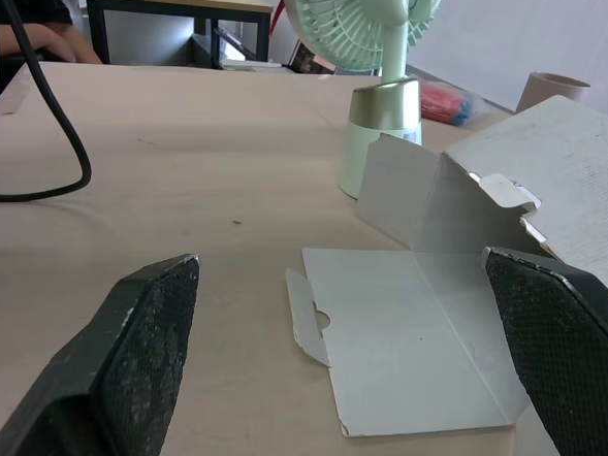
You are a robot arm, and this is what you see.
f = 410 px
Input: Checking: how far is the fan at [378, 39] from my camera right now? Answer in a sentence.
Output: In camera coordinates, the fan at [378, 39] has a depth of 0.337 metres.
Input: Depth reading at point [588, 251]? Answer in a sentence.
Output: From the lens, point [588, 251] is about 0.170 metres away.
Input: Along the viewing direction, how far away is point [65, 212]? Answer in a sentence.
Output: The camera is separated from point [65, 212] by 0.304 metres.
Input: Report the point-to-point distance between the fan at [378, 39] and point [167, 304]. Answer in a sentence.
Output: The estimated distance from point [167, 304] to the fan at [378, 39] is 0.322 metres.
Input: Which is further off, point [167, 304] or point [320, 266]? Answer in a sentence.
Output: Of point [167, 304] and point [320, 266], the one with the larger depth is point [320, 266].
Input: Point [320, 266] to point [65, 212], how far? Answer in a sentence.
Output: Measured point to point, point [320, 266] and point [65, 212] are 0.195 metres apart.
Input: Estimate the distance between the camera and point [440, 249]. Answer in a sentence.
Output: Point [440, 249] lies at roughly 0.320 metres from the camera.
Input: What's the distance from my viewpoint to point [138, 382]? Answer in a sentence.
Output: The depth at point [138, 382] is 0.067 metres.
